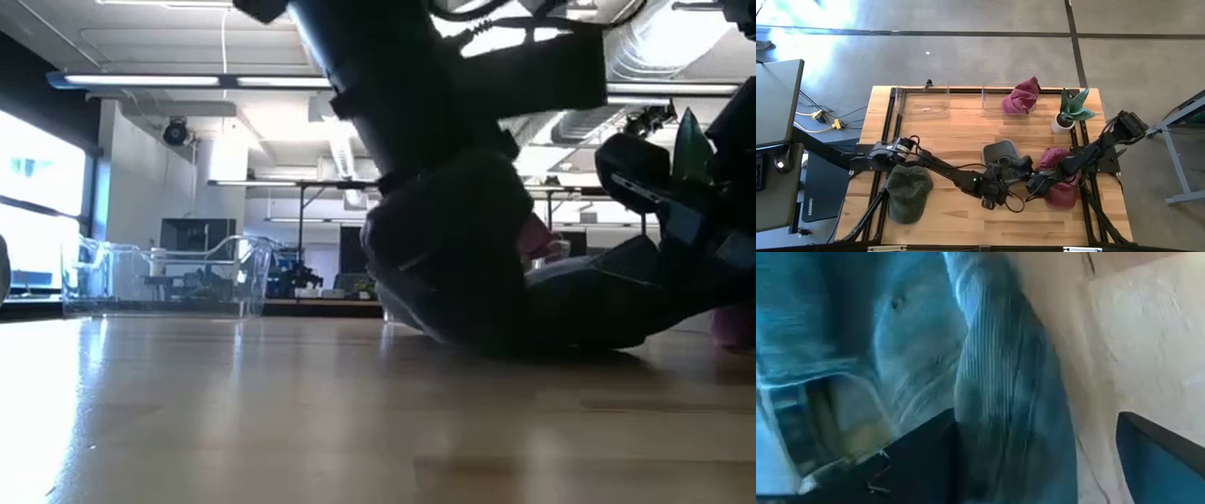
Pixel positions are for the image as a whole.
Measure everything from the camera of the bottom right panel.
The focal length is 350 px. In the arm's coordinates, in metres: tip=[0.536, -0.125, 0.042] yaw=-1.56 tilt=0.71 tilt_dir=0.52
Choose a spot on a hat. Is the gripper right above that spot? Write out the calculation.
Hat: pixel (1010, 419)
Where the gripper would land: (1047, 430)
Error right in the picture: about -0.005 m
Error up in the picture: about 0.001 m
Picture right, in the arm's axes = (cos(yaw), sin(yaw)) = (cos(-1.56), sin(-1.56)) = (0.011, -1.000)
Picture up, in the arm's axes = (-sin(yaw), cos(yaw)) = (1.000, 0.011)
Move = error right * picture right + error up * picture up = -0.005 * (0.011, -1.000) + 0.001 * (1.000, 0.011) = (0.001, 0.005) m
New position = tip + move = (0.536, -0.125) + (0.001, 0.005) = (0.537, -0.120) m
Distance to move = sqrt(0.001^2 + 0.005^2) = 0.005 m
Lined up (within 0.02 m)? 0.005 < 0.02, so yes
